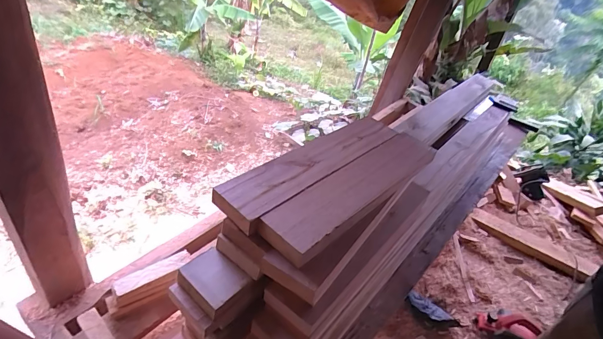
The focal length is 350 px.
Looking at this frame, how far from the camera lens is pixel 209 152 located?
2846 mm

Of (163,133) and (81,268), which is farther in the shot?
(163,133)

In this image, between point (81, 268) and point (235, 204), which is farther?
point (81, 268)

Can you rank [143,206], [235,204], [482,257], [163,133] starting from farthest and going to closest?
[163,133], [143,206], [482,257], [235,204]

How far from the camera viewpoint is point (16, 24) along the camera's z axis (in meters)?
0.378

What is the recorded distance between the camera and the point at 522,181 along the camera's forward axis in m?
2.159

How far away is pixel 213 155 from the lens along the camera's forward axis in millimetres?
2848

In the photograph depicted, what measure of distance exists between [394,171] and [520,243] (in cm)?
164.2

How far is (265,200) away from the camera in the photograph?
1.571 feet

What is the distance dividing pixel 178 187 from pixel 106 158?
515 mm

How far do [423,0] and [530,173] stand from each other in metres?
1.329

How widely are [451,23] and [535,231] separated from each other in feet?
4.343

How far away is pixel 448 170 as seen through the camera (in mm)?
884

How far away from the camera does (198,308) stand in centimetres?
45.5

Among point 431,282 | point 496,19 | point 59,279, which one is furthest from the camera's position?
point 496,19

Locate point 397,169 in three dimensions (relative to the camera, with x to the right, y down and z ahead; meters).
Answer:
(0.162, 0.000, 0.586)

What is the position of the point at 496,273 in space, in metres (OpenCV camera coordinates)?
(0.957, 0.509, 1.704)

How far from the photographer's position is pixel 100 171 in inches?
92.58

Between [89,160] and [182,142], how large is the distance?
2.124 ft

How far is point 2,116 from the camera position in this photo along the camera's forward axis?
40.3cm

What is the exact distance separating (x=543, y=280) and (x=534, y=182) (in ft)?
2.224

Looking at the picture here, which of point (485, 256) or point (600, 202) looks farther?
point (600, 202)

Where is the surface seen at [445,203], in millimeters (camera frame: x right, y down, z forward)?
(424, 102, 1025)
